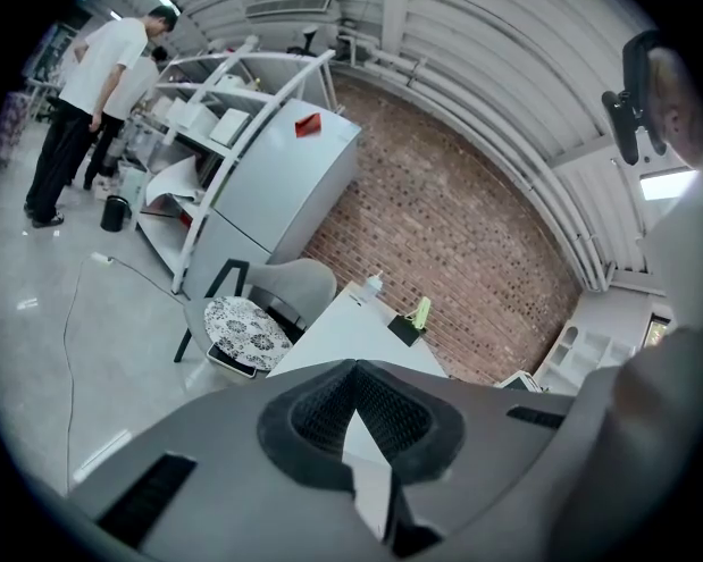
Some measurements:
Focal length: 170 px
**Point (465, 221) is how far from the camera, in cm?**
Close to 134.9 centimeters.

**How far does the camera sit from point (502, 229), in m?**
The camera is 1.329 meters from point (502, 229).

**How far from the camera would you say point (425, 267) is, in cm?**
Maybe 143.6 centimeters.

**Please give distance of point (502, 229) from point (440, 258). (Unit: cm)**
My estimate is 77.2 centimeters.

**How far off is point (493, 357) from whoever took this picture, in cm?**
Maybe 151.8 centimeters.

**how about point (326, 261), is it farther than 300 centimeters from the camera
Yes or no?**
No

